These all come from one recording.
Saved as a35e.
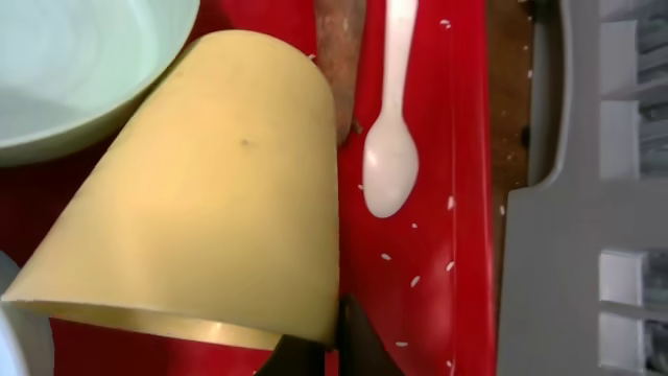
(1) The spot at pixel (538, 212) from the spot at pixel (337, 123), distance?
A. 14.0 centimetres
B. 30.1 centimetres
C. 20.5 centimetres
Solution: A
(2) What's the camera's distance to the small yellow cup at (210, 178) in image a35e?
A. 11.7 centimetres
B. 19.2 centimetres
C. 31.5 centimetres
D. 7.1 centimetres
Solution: D
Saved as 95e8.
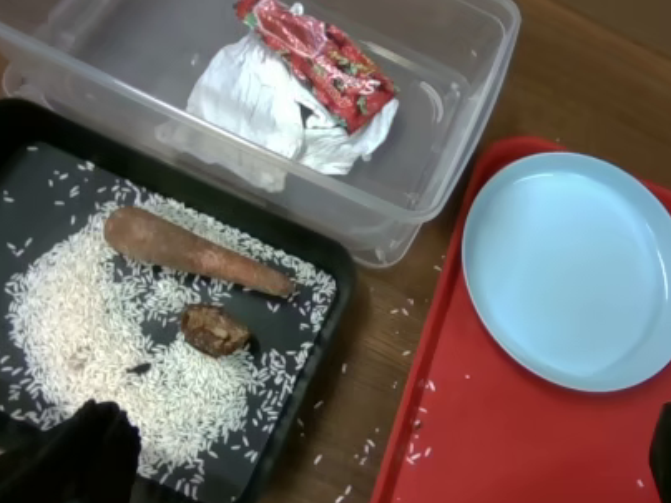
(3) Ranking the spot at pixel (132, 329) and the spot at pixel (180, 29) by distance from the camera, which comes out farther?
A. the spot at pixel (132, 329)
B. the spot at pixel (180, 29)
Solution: B
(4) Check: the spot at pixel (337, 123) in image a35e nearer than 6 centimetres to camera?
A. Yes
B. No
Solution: B
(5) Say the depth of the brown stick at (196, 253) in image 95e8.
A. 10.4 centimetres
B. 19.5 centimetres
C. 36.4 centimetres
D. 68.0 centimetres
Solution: C
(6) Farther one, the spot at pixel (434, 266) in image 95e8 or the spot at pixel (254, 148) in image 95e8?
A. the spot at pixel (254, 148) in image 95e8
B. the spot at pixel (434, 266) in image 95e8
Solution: B
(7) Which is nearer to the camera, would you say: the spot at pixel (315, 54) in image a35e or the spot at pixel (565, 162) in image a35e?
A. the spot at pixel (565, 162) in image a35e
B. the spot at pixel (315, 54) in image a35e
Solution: B
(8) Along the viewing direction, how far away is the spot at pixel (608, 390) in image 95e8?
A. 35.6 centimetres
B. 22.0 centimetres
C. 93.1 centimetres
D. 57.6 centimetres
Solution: A
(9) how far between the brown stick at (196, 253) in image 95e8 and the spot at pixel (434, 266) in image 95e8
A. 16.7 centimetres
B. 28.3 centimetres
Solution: A
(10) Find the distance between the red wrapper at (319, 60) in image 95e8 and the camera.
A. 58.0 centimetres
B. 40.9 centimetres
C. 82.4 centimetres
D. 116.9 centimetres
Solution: B
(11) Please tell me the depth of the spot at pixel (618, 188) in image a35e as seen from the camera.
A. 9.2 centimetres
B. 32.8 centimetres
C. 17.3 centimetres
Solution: C
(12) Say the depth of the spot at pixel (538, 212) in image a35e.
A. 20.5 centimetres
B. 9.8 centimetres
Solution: A
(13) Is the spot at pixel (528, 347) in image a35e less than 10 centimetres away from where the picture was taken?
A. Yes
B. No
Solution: B
